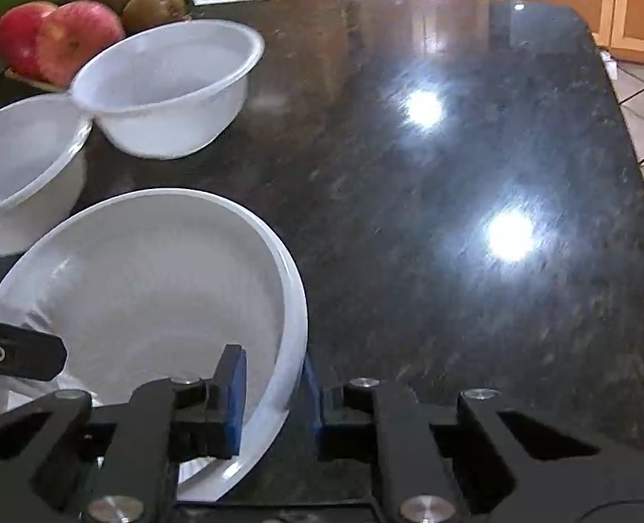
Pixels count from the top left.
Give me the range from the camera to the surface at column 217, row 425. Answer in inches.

Its depth is about 3.7 inches.

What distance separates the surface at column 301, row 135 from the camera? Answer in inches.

13.1 inches.

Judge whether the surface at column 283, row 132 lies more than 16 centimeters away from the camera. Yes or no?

Yes.

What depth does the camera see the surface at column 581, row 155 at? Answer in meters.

The depth is 0.288 meters.

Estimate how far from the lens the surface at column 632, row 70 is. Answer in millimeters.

Around 2105 millimeters.

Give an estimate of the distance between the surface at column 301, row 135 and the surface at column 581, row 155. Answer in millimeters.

176 millimeters or so.

